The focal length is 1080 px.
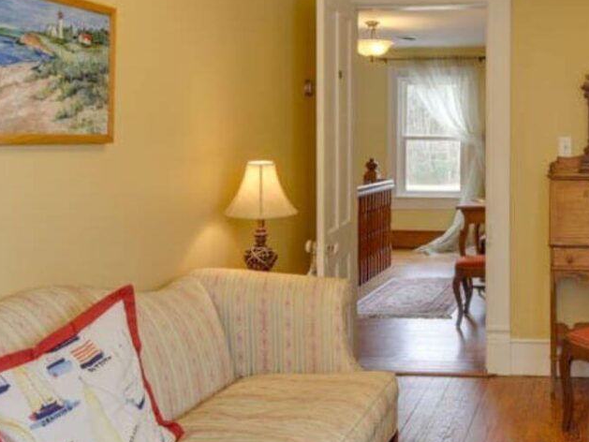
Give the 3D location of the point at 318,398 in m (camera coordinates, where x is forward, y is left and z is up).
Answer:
(3.08, -0.07, -0.50)

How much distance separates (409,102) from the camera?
39.0ft

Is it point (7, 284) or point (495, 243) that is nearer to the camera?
point (7, 284)

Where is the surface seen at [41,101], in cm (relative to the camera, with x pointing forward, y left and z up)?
(292, 66, 31)

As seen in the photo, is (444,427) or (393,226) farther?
(393,226)

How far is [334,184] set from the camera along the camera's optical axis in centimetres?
505

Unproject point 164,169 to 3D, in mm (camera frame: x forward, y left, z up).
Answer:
(3711, 436, 175)

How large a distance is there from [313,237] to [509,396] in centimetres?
137

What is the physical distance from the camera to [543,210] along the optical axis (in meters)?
5.28

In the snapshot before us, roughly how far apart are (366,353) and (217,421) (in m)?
3.10

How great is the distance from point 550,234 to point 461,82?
6980 mm

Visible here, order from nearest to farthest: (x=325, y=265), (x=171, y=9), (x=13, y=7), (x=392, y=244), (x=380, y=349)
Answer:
(x=13, y=7) → (x=171, y=9) → (x=325, y=265) → (x=380, y=349) → (x=392, y=244)

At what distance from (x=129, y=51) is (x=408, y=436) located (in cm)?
186

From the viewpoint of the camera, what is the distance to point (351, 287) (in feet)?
12.1

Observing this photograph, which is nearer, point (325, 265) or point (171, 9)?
point (171, 9)

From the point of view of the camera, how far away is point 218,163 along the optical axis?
4211 millimetres

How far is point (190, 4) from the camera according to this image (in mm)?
3884

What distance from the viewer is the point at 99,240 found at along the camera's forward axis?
129 inches

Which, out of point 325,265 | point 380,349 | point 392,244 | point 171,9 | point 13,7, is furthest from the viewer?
point 392,244

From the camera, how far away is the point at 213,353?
11.1ft

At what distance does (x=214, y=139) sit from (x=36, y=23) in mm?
1360

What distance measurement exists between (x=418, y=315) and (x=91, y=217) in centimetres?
436

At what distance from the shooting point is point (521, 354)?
211 inches
